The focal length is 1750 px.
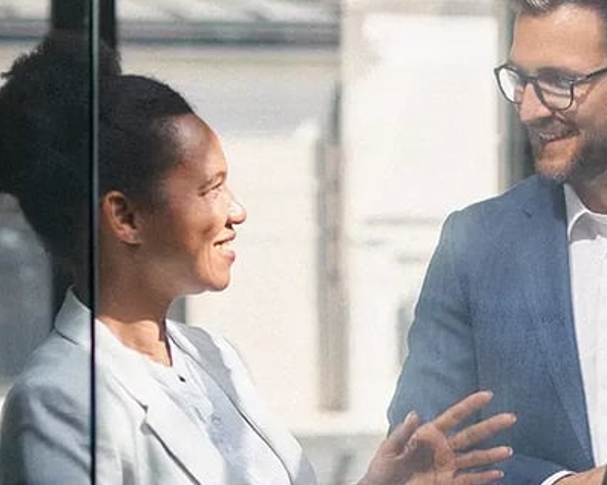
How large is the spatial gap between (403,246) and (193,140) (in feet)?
1.38

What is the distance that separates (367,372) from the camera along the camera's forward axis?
3145mm

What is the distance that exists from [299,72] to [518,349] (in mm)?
644

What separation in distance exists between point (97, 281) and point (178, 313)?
157mm

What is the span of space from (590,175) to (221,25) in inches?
28.6

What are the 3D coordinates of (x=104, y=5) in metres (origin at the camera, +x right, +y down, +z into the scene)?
(-0.35, -0.42, 3.12)

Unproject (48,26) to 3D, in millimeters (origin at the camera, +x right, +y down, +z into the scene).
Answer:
(-453, -382, 3128)

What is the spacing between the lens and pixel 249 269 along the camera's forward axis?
10.3ft

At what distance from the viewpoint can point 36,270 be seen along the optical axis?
10.3 ft

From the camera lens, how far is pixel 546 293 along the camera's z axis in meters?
3.21

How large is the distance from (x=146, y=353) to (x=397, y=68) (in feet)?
2.24

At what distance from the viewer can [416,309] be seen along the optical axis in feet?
10.4

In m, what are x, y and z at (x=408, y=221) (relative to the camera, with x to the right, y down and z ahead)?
(0.19, -0.04, 3.14)

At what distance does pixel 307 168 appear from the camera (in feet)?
10.2

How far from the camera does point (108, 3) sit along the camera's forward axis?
123 inches

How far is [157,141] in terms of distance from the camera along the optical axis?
315cm

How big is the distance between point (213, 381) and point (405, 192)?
0.48 metres

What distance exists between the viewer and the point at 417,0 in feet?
10.3
